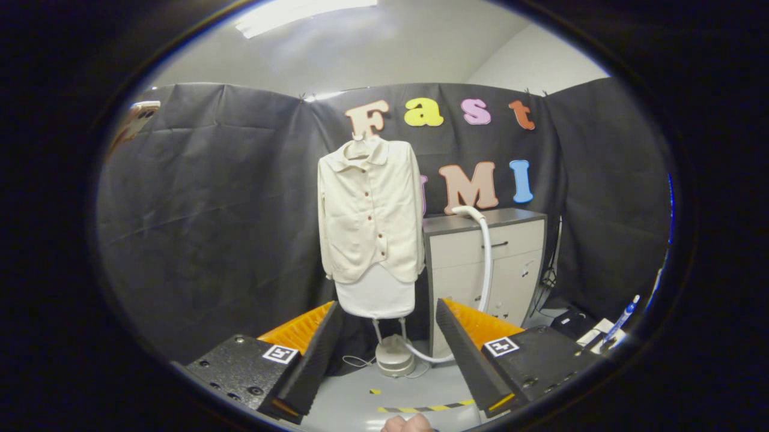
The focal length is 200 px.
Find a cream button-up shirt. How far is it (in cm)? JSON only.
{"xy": [369, 188], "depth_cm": 73.5}
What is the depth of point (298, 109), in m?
0.88
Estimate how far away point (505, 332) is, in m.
0.08
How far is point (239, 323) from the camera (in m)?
0.51
